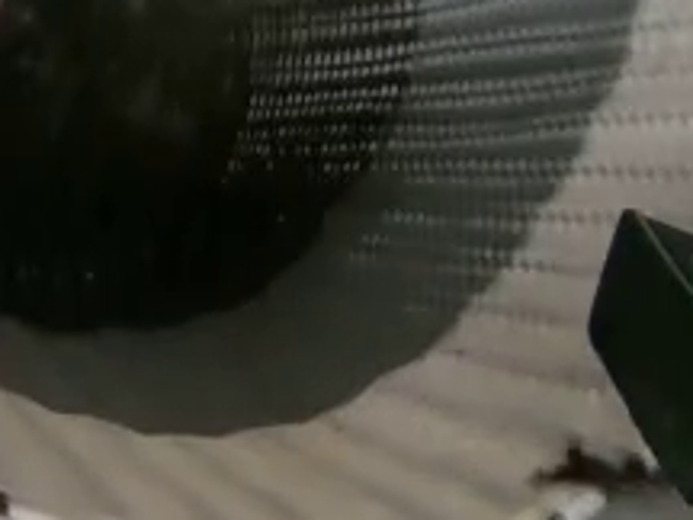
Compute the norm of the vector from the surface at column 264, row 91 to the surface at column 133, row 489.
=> That's roughly 47.5cm.
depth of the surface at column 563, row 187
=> The depth is 55.8cm.
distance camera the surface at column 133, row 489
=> 31.0cm.
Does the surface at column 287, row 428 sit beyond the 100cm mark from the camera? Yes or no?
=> no
